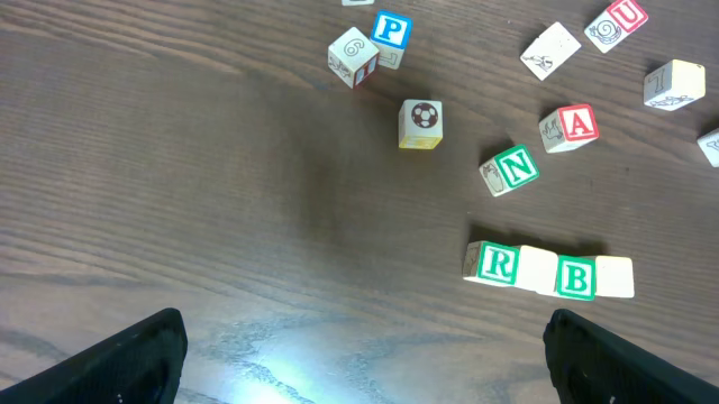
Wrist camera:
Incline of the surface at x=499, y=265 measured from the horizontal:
4 degrees
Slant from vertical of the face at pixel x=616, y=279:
90 degrees
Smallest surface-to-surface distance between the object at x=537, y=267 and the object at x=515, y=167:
4 cm
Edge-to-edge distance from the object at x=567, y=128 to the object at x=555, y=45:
4 cm
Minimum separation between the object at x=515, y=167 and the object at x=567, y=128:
3 cm
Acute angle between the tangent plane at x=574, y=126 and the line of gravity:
88 degrees
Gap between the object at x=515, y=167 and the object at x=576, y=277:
6 cm
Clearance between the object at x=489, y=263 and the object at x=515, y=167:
4 cm
